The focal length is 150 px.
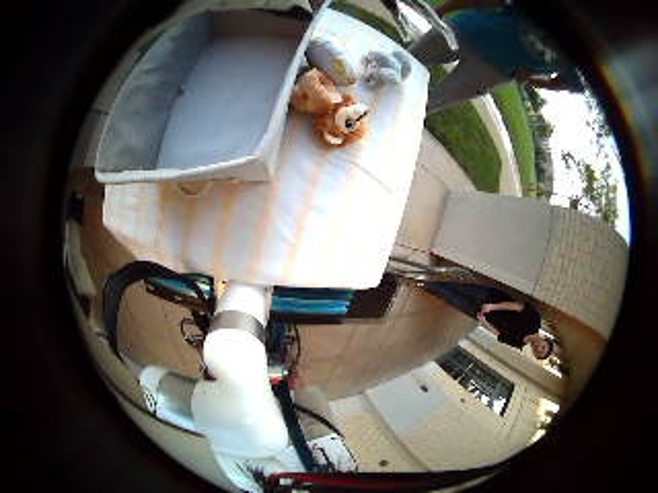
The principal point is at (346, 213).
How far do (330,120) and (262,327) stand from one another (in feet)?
1.122

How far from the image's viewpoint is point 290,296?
360 mm

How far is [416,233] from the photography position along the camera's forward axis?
57.31 inches

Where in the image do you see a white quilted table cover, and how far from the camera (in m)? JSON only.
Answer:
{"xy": [319, 216], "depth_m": 0.279}

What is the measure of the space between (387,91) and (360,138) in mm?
190

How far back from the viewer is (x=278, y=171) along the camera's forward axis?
235mm

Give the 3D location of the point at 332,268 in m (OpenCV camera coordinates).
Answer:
(-0.022, 0.082, 0.311)

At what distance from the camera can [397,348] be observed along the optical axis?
1905mm

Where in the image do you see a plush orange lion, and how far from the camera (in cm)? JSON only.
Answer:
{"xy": [330, 107], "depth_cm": 19.1}

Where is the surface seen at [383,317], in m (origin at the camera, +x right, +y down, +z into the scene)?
(0.250, 0.548, 0.851)

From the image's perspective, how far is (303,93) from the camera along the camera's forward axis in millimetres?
172

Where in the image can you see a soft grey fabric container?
(204,103)

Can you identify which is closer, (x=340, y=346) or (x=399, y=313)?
(x=340, y=346)

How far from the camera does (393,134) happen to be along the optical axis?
0.309m

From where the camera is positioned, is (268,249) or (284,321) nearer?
(268,249)

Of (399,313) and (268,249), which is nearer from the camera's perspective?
(268,249)

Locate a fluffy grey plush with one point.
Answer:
(387,68)

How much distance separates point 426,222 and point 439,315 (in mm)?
1946

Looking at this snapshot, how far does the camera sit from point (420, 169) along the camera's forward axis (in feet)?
4.358

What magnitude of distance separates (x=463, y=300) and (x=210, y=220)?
187.2 cm

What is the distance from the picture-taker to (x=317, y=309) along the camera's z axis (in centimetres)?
39.7

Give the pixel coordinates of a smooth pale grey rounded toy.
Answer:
(332, 58)
